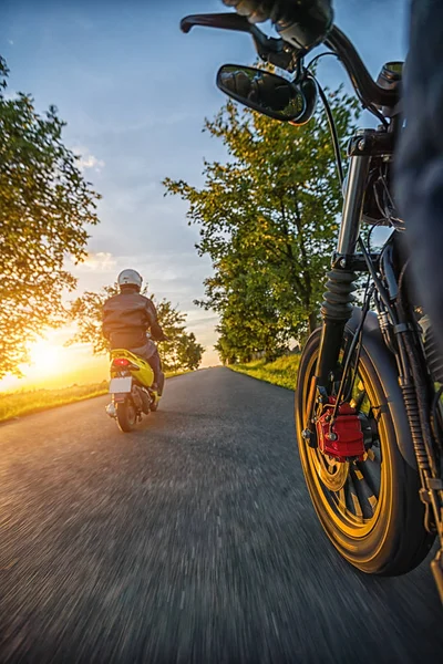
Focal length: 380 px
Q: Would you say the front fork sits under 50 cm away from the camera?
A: no
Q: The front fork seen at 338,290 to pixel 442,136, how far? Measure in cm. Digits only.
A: 48.8
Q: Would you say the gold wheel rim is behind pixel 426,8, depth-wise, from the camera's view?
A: yes
